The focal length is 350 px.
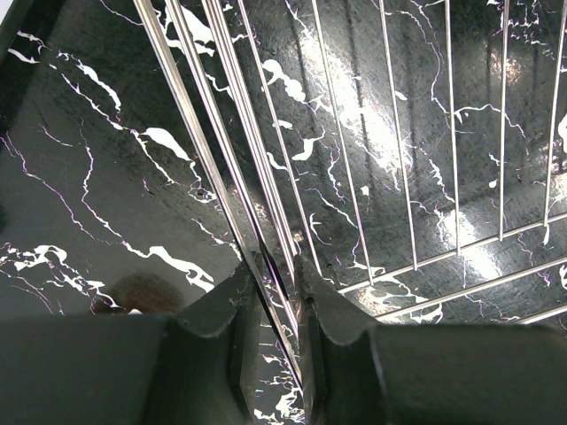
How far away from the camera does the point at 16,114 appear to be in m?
0.172

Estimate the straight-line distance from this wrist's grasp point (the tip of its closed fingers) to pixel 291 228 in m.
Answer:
0.076

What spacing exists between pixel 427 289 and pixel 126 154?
0.228m

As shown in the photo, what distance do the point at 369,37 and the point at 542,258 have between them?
0.722 ft

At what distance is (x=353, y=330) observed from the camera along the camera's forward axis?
7.0 cm

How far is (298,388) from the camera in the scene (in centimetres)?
28.9

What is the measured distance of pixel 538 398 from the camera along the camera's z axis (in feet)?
0.097

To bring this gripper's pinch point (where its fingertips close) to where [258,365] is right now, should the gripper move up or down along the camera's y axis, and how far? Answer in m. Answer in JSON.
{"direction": "down", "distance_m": 0.098}

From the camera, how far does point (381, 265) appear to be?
247 mm

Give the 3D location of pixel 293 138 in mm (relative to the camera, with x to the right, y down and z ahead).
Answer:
(5, -44, 198)

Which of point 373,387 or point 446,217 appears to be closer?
point 373,387

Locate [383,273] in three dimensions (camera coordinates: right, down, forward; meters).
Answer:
(0.071, 0.042, 0.250)

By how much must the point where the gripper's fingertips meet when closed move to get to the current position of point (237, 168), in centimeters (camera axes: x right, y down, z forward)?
(-2.5, -4.6, 4.6)

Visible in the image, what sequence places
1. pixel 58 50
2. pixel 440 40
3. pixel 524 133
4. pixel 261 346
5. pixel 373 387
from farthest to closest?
1. pixel 261 346
2. pixel 524 133
3. pixel 440 40
4. pixel 58 50
5. pixel 373 387

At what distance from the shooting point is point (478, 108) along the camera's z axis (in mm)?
207

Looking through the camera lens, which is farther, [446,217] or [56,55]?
[446,217]

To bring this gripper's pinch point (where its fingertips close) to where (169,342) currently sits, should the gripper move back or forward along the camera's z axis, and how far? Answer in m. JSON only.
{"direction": "back", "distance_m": 0.111}

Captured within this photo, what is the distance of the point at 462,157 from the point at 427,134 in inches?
1.21

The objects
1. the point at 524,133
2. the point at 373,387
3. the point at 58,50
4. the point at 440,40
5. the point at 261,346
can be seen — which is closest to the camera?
the point at 373,387

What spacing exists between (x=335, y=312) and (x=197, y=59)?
0.141 meters

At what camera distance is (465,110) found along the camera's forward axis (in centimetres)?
20.6

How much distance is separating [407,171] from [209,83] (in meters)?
0.130

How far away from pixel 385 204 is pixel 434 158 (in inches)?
1.63

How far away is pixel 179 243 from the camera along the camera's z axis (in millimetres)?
216

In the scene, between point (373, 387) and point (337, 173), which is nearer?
point (373, 387)

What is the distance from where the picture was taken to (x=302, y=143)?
201 millimetres

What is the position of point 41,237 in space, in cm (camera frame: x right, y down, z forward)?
(-14.3, 1.3, 20.1)
